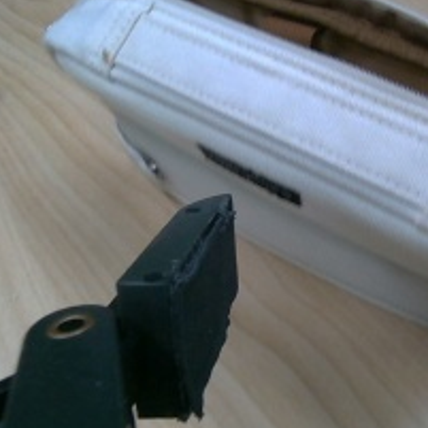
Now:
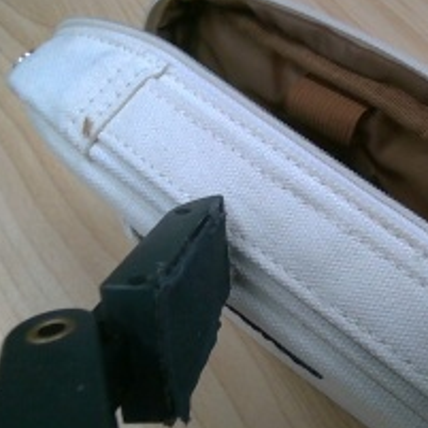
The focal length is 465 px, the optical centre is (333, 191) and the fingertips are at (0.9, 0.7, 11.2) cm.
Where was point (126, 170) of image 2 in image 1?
[137, 79]
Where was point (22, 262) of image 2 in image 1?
[62, 196]
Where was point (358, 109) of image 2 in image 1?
[312, 30]
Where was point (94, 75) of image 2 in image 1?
[104, 20]
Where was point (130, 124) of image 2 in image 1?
[135, 47]
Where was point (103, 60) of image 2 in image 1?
[108, 9]
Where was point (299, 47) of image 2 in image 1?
out of view
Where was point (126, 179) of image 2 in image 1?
[139, 87]
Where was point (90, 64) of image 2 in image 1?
[99, 14]
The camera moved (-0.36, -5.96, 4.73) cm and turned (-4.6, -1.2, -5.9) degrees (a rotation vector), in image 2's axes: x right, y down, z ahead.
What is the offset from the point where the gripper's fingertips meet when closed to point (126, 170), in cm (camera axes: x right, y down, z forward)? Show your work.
Same point in image 1: (137, 79)
Lens distortion: small
Without the rotation = (137, 79) rotated by (4.6, 1.2, 5.9) degrees = (158, 20)
Parallax in y = 20 - 170 = -150 px
Pixels from centre = 20 - 191 = -171 px
Depth = (focal length · move down - pixels from centre · move ahead) / parallax = (465 · (-5.96) - (-171) · 4.73) / (-150) = (-2771.4 - (-808.83)) / (-150) = -1962.57 / (-150) = 13.1 cm
Right of the camera = (x - centre x) · depth / focal length = (126 - 333) · 13.1 / 465 = -5.8 cm
Down from the camera = (y - centre y) · depth / focal length = (170 - 191) · 13.1 / 465 = -0.6 cm
Offset = (right, down, depth) - fingertips = (-5.8, -0.6, 13.1) - (0.9, 0.7, 11.2) = (-6.7, -1.3, 1.9) cm
Would the fingertips close on that exact spot? no
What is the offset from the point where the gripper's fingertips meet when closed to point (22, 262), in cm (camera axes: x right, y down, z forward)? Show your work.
Same point in image 1: (62, 196)
Lens distortion: small
Without the rotation = (62, 196) rotated by (4.6, 1.2, 5.9) degrees = (76, 132)
Parallax in y = 132 - 262 = -130 px
Pixels from centre = 132 - 191 = -59 px
Depth = (focal length · move down - pixels from centre · move ahead) / parallax = (465 · (-5.96) - (-59) · 4.73) / (-130) = (-2771.4 - (-279.07)) / (-130) = -2492.33 / (-130) = 19.2 cm
Right of the camera ≈ -13.0 cm
Down from the camera ≈ 3.0 cm
Offset = (right, down, depth) - fingertips = (-13.0, 3.0, 19.2) - (0.9, 0.7, 11.2) = (-13.9, 2.3, 8.0) cm
Would the fingertips close on that exact spot? no
